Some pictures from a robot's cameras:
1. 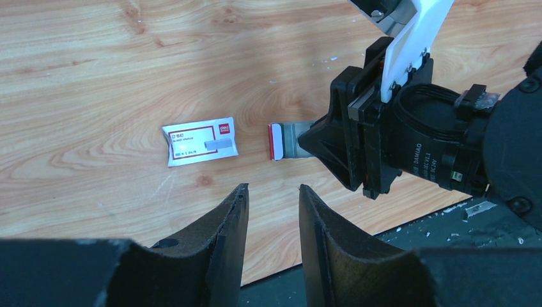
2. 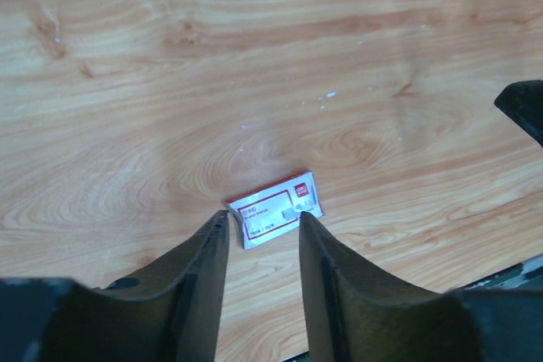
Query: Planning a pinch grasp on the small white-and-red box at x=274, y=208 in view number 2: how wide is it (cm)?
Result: 3.9 centimeters
